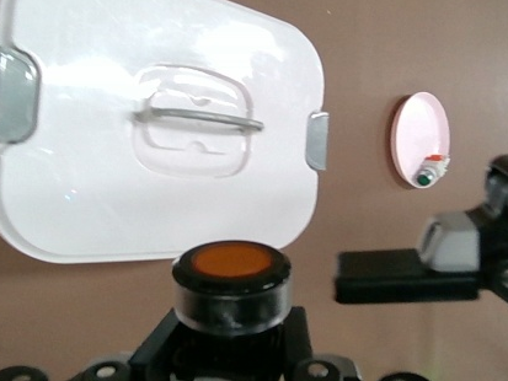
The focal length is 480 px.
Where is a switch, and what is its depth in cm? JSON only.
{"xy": [230, 286], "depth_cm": 11.9}
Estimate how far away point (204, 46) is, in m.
0.425
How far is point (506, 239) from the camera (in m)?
0.201
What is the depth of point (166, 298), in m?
0.583
